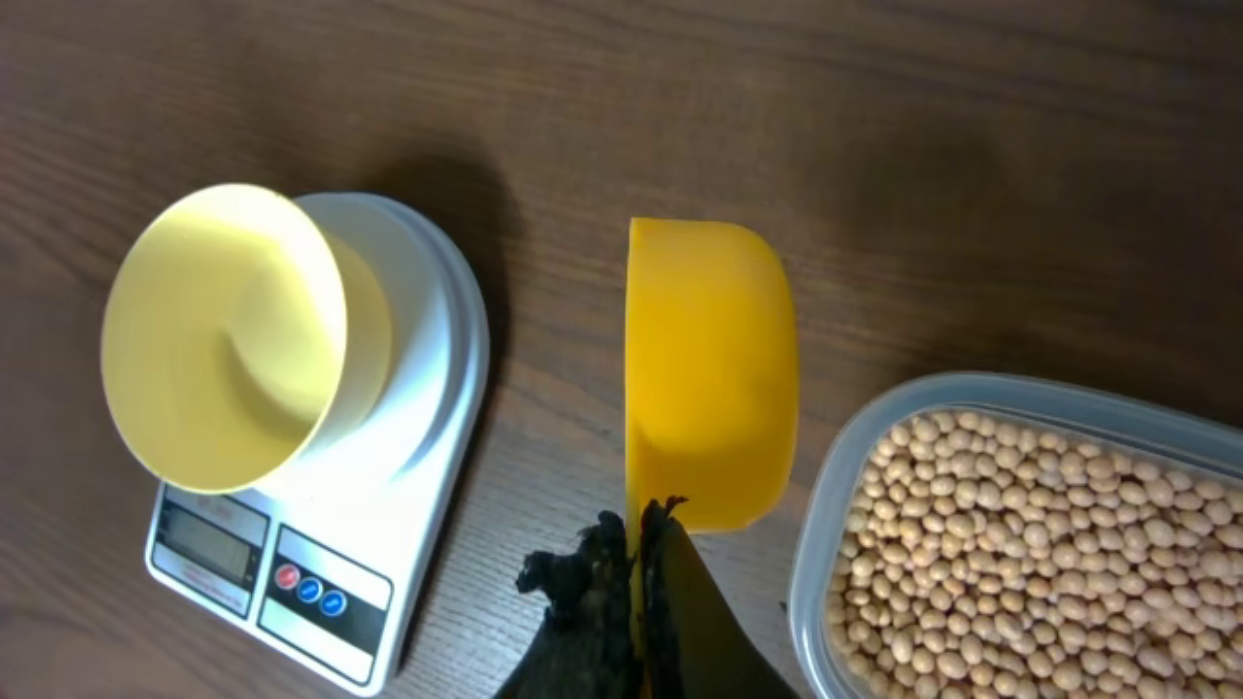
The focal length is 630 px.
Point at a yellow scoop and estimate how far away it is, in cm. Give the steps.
Location: (709, 307)
Edges: (711, 224), (711, 531)
Apparent size = 531 - 224 = 307 px
Physical size ≈ 5.7 cm
Depth = focal length · physical size / apparent size = 630 · 5.7 / 307 = 11.7 cm
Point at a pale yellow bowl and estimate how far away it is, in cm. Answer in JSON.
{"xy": [247, 332], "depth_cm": 28.8}
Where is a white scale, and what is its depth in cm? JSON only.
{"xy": [296, 554], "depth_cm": 29.6}
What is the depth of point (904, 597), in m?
0.199
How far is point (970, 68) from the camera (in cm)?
25.8
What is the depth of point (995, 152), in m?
0.253
